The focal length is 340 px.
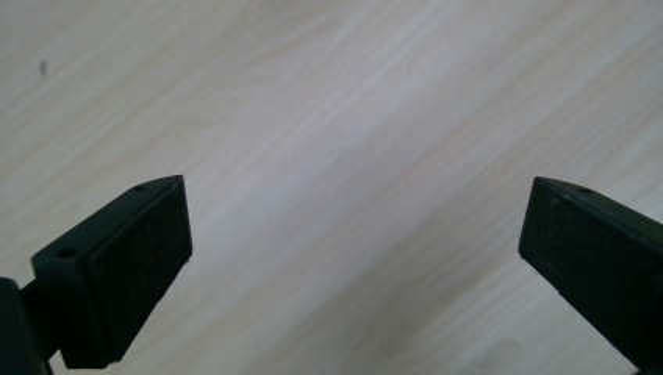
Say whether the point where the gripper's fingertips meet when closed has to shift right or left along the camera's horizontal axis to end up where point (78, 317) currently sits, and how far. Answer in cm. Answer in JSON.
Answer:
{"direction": "left", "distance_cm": 5.4}

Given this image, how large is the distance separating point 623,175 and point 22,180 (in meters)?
0.370

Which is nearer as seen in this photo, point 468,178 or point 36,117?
point 468,178

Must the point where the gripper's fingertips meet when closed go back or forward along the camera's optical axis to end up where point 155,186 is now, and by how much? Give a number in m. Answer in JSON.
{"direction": "back", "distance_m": 0.027}

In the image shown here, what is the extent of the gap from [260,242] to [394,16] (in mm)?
163

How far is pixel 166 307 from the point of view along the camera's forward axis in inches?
7.65

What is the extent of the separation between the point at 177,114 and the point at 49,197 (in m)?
0.106

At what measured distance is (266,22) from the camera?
0.762 feet

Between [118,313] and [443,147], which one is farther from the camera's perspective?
[443,147]

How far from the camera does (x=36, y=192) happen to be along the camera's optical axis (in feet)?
0.766

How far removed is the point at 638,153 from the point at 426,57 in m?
0.120

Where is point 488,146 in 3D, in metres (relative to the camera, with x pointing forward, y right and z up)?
(0.183, 0.085, 0.023)

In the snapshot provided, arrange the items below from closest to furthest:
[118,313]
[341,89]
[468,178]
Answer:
[118,313] → [468,178] → [341,89]

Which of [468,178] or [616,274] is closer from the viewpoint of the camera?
[616,274]

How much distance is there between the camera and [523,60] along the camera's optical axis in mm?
191

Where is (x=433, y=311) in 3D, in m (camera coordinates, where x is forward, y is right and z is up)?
(0.167, 0.050, -0.061)

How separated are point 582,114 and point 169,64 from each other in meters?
0.260

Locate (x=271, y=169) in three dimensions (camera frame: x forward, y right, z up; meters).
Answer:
(0.204, -0.036, 0.011)

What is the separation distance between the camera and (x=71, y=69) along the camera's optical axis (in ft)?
0.844

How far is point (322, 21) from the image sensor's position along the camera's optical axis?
0.224m

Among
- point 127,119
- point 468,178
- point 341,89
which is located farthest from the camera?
point 127,119

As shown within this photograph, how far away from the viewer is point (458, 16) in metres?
0.205

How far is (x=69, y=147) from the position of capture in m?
0.238

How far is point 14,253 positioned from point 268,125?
190 millimetres

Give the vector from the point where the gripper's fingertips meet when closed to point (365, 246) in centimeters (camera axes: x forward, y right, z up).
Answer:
(7.0, 0.8, -2.9)

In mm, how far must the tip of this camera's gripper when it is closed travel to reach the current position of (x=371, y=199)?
77

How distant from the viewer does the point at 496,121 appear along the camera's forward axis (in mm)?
185
